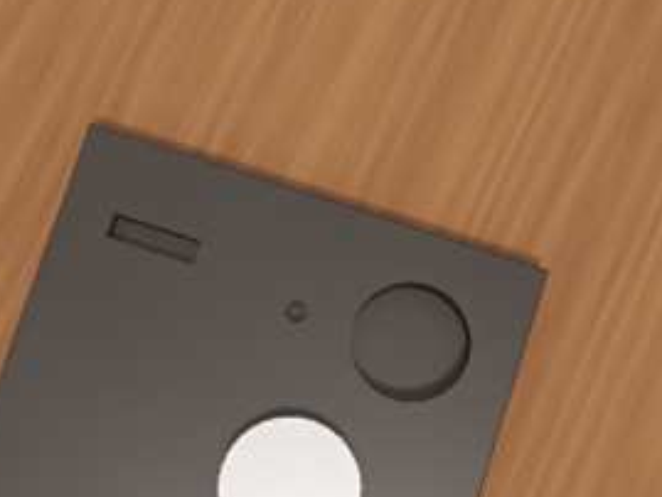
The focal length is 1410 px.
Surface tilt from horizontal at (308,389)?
Roughly 0 degrees
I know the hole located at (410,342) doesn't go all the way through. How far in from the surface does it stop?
Roughly 1cm
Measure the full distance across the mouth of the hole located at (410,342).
Roughly 3cm
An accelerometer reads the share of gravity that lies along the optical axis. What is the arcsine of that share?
Roughly 81 degrees
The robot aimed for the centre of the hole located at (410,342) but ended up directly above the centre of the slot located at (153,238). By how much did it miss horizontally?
Roughly 7cm
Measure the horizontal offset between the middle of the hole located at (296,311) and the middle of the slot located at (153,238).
Roughly 4cm
